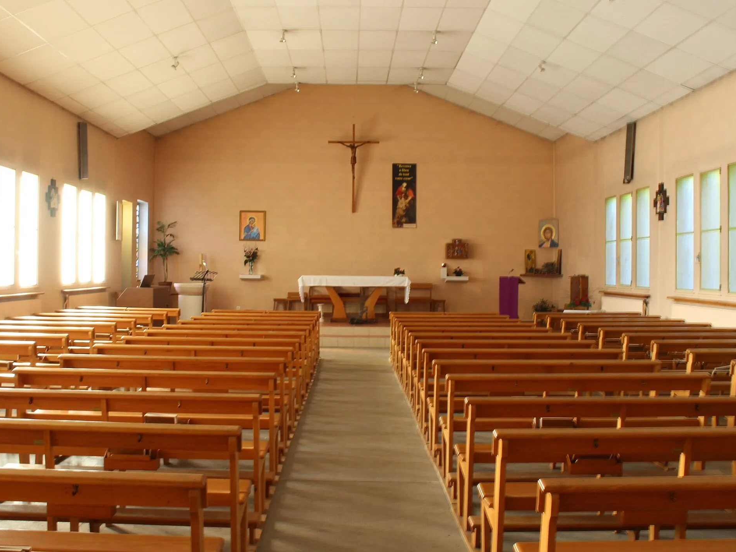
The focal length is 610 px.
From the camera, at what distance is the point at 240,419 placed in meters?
3.02

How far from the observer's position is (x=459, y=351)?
4.35 m

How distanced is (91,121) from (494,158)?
25.8 ft

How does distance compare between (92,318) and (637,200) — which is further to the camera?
(637,200)

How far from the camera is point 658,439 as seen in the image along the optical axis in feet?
6.69

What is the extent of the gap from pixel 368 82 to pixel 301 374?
344 inches

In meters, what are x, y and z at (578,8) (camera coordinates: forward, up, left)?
(7.34, 3.17, -2.49)

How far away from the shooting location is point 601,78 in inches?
348

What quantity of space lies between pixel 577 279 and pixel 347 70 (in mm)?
5896

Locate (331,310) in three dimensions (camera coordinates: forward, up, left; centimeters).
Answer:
(1307, -74, 77)

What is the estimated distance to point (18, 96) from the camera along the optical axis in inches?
310

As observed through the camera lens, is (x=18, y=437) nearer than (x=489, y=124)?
Yes

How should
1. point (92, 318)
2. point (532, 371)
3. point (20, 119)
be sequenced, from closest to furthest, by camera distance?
point (532, 371), point (92, 318), point (20, 119)

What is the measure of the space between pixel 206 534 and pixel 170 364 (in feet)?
3.87

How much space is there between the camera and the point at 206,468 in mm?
3599

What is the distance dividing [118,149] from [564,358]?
31.1ft

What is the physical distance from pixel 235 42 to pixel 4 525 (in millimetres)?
8402

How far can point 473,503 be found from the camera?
124 inches

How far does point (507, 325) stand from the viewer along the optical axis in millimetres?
6672

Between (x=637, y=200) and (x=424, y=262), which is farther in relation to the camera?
(x=424, y=262)

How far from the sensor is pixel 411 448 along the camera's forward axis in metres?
4.13

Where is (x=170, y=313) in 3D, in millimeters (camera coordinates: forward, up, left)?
(7583, -469, 2450)

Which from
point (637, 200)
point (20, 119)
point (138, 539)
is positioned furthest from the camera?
point (637, 200)
